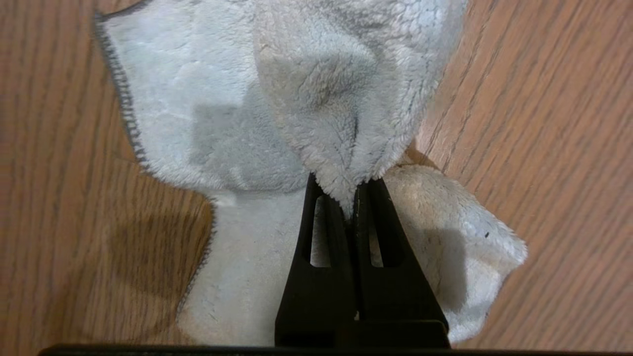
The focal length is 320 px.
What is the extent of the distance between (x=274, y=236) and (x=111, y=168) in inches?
3.73

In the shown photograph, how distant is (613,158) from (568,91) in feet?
0.147

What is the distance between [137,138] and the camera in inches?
5.73

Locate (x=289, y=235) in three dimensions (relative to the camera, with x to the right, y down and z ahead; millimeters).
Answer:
(-12, 28, 145)

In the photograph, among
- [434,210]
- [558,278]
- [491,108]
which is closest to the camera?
[434,210]

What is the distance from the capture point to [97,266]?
18.2cm

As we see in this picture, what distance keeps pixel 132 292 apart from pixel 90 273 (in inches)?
1.02

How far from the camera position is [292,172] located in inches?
5.66

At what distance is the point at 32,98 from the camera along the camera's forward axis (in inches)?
6.12

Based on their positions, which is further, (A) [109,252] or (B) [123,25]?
(A) [109,252]

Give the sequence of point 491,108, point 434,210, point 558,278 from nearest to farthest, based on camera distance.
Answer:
point 434,210, point 491,108, point 558,278

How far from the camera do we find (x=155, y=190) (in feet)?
0.556

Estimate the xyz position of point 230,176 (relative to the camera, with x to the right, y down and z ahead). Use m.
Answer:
(-0.039, 0.001, 0.147)

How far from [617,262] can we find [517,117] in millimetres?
107

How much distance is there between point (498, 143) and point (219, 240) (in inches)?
5.92

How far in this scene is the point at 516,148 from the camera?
161mm

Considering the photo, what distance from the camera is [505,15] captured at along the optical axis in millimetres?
145

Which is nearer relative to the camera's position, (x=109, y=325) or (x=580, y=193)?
(x=580, y=193)

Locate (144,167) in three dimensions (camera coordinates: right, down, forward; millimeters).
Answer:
(-89, -4, 166)

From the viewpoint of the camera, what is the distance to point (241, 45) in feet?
0.437

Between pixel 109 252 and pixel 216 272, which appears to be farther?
pixel 109 252

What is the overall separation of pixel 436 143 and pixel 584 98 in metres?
0.076

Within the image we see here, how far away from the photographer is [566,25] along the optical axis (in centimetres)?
14.7
